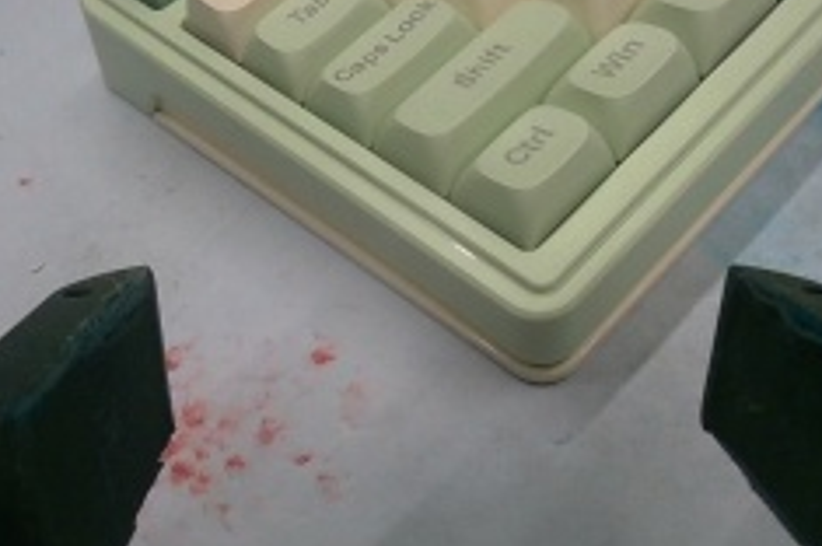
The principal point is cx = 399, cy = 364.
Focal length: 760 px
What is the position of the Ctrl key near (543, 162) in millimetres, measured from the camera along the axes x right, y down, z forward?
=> [23, -32, 120]
